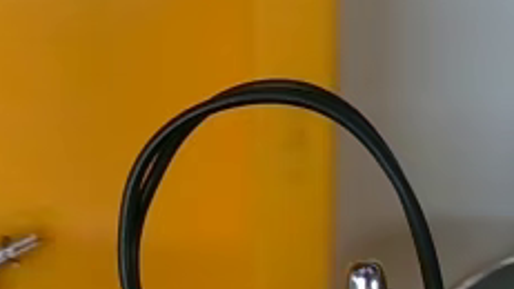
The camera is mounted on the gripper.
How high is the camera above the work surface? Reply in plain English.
It's 23.9 centimeters up.
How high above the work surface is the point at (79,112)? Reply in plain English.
Its height is 0.0 centimeters.
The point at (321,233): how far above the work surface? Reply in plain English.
Its height is 6.6 centimeters.
